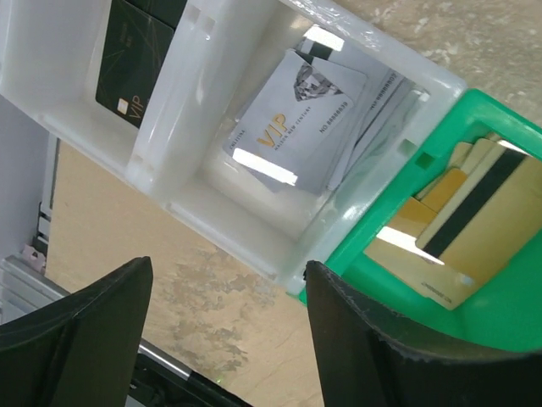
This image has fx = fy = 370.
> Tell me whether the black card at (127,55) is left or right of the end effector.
Left.
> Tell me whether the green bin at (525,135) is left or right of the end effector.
Right.
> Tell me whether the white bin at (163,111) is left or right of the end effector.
Left.
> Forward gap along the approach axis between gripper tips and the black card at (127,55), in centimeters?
18.4 cm.
